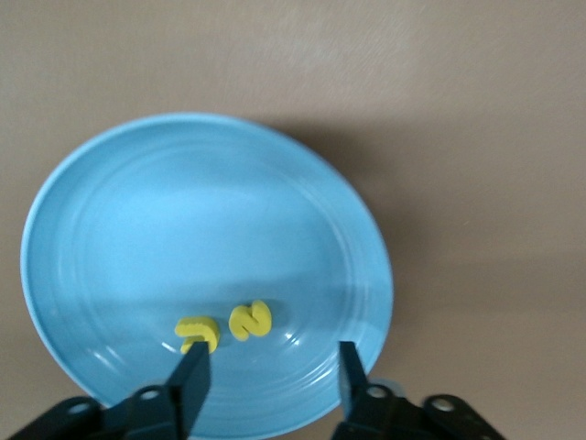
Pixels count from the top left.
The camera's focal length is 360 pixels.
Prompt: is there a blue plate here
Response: Yep

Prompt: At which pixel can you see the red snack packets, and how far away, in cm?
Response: Not in the image

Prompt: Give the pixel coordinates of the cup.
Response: Not in view

